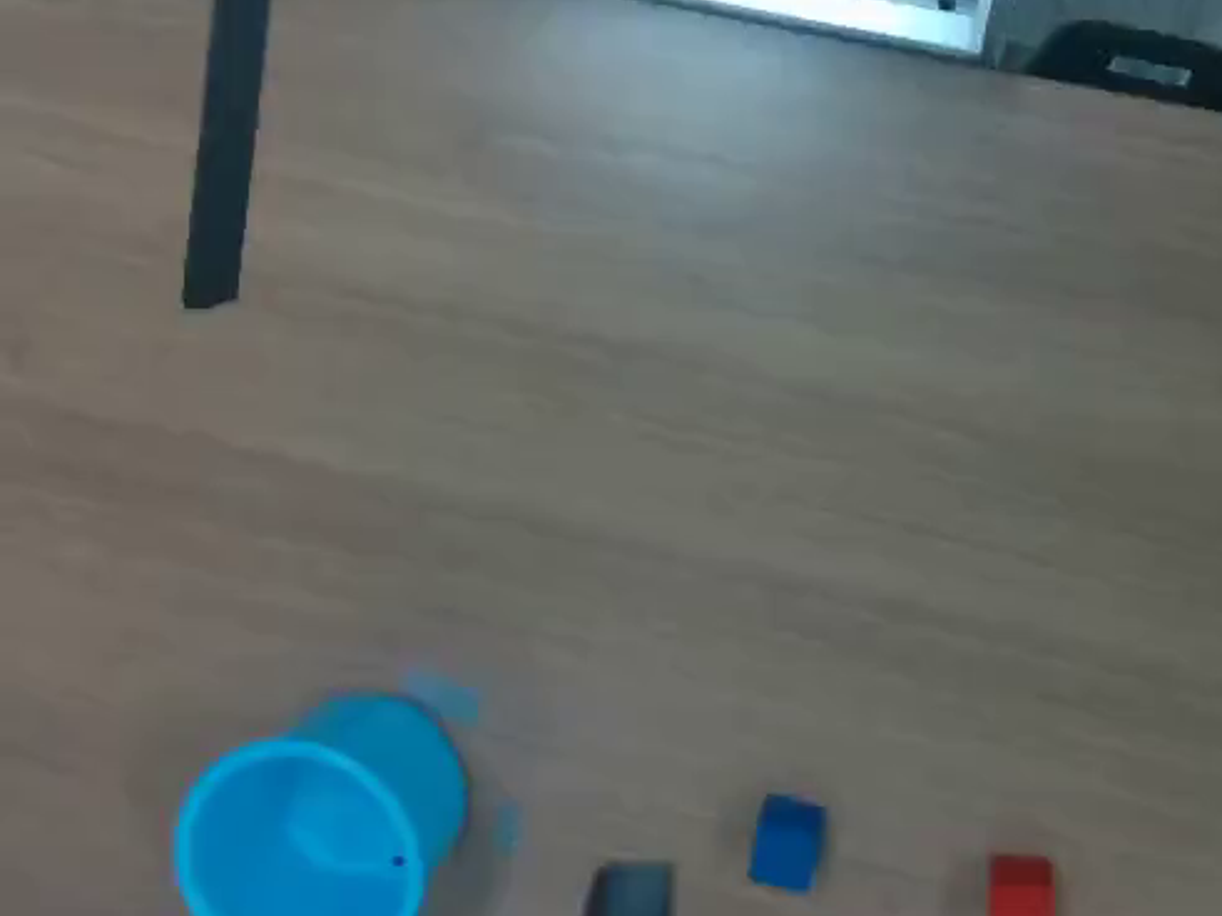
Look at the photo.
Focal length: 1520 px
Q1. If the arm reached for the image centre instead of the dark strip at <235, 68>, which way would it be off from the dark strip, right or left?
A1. Right

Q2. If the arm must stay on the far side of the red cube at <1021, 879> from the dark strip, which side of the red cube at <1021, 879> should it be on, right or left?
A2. Right

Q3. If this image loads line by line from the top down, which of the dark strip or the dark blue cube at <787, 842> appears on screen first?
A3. The dark strip

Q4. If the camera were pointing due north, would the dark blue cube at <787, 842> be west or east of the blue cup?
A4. East

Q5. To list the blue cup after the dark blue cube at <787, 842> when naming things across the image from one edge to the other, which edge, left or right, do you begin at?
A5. Right

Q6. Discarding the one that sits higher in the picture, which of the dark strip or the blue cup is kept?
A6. The blue cup

